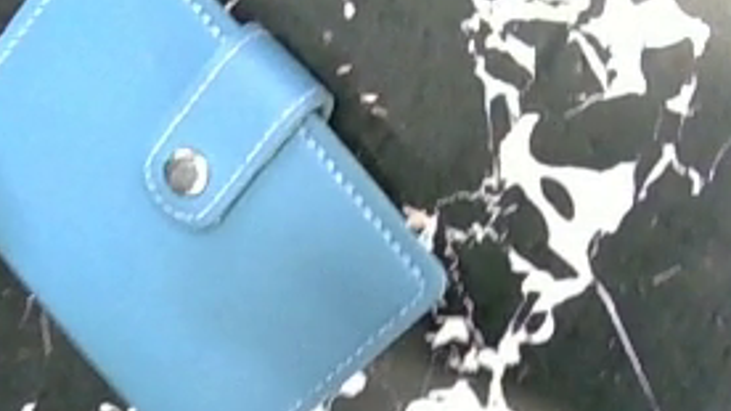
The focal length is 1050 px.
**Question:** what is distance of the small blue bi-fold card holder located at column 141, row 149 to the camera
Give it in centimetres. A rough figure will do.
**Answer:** 21 centimetres

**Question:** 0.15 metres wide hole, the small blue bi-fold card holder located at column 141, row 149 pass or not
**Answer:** yes

